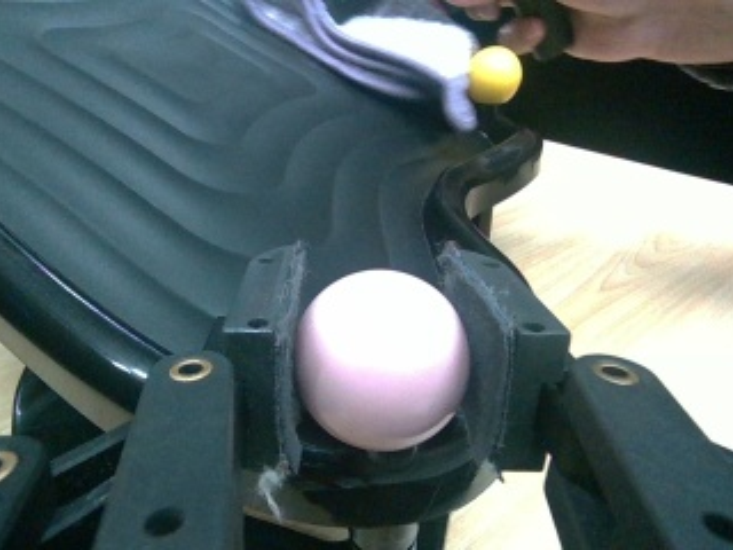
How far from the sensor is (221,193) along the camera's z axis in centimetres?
17.5

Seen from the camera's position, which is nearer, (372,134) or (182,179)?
(182,179)

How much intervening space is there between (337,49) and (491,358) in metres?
0.246

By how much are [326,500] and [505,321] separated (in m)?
0.047

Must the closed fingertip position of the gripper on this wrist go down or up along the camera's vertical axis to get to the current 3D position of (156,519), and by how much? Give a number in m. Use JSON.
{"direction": "down", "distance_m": 0.018}

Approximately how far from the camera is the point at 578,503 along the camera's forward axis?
0.070 m

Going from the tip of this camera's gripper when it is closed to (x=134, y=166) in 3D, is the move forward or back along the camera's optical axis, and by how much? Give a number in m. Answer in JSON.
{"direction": "forward", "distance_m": 0.050}

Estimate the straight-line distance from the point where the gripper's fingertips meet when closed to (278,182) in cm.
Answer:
9.8

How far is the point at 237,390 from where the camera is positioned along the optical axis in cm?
7.2

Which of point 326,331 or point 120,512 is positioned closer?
point 120,512

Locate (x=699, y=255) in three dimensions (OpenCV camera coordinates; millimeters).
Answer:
(238, -14, 374)

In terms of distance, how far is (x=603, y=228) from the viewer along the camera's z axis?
41.2 cm

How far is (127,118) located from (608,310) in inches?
11.34

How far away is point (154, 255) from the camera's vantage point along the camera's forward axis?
0.133 m

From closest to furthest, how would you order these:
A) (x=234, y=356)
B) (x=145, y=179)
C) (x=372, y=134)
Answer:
(x=234, y=356) → (x=145, y=179) → (x=372, y=134)

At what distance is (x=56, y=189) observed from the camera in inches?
5.58

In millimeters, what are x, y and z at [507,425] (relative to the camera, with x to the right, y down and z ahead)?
(23, 24, 83)

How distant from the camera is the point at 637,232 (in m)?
0.404

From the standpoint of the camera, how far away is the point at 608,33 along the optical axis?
0.930 ft

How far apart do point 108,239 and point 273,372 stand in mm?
88

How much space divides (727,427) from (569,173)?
12.73 inches

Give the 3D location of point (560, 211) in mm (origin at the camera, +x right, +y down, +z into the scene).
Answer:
(164, -54, 438)

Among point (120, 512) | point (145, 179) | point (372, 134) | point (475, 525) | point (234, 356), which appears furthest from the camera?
point (372, 134)

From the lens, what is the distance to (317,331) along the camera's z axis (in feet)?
0.295

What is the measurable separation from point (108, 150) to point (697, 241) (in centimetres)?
40.6

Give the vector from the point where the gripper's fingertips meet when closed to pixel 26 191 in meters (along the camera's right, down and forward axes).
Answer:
(-0.098, -0.032, 0.021)

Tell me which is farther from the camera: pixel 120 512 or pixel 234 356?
pixel 234 356
